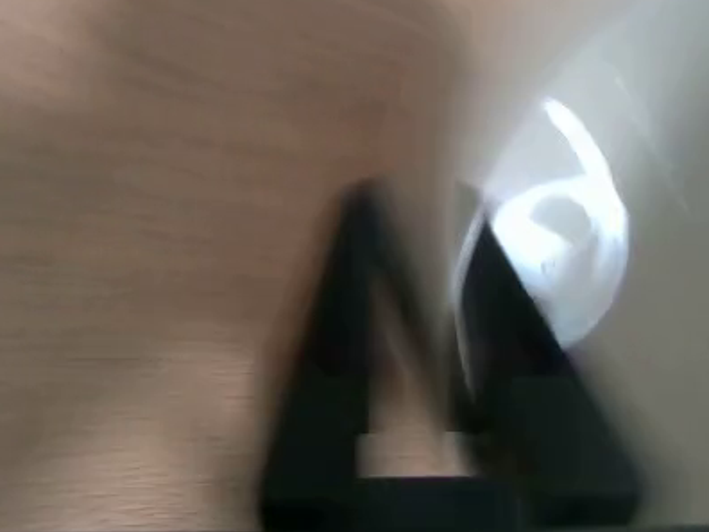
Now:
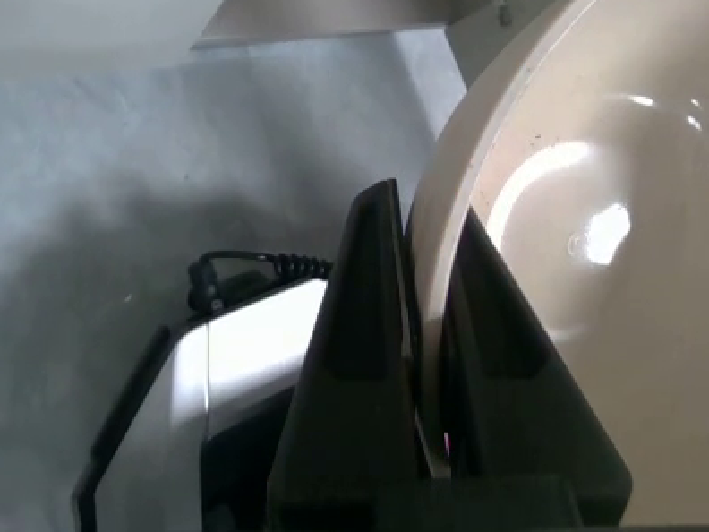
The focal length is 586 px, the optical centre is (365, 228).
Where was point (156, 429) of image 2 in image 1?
out of view
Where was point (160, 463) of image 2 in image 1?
out of view
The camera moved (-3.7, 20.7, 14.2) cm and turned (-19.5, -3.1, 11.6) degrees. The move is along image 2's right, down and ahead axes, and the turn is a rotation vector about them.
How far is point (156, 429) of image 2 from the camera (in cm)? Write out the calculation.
In image 1: out of view, so can't triangulate
Estimated depth ≈ 47.9 cm
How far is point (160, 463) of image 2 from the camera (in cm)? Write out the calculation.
In image 1: out of view, so can't triangulate
Estimated depth ≈ 48.0 cm
